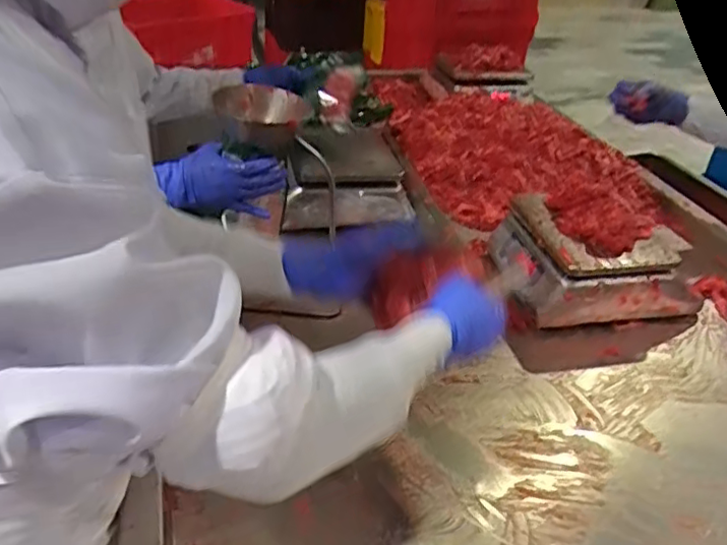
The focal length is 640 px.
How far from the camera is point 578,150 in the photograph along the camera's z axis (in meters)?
1.333

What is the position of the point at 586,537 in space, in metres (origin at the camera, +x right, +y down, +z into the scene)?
(0.233, 0.278, 0.673)

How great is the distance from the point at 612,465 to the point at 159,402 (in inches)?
23.57

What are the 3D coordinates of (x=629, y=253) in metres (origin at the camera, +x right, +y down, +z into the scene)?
(0.388, -0.027, 0.935)

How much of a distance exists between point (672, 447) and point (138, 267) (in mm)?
694

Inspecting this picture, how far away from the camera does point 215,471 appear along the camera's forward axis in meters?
0.374

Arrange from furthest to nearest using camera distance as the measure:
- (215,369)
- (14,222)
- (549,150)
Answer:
1. (549,150)
2. (215,369)
3. (14,222)

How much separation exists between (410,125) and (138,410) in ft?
3.733

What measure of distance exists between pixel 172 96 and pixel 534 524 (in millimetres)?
898

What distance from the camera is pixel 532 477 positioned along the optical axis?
2.380 ft

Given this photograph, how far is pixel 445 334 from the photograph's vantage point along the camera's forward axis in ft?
1.818

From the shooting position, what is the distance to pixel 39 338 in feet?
1.074

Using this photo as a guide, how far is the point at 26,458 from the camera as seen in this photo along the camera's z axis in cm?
35.9

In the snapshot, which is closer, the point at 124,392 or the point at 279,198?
the point at 124,392

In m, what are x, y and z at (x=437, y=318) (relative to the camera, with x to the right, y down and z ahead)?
(0.065, 0.041, 0.563)

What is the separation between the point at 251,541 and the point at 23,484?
0.723 ft

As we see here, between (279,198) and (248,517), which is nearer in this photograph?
(248,517)

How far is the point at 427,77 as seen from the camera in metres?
1.699

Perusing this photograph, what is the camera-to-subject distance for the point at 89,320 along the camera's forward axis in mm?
329

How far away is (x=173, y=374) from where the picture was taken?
0.341 metres

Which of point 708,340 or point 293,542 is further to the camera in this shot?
point 708,340

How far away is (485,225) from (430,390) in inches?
18.57

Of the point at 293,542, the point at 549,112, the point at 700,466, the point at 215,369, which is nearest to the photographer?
the point at 215,369
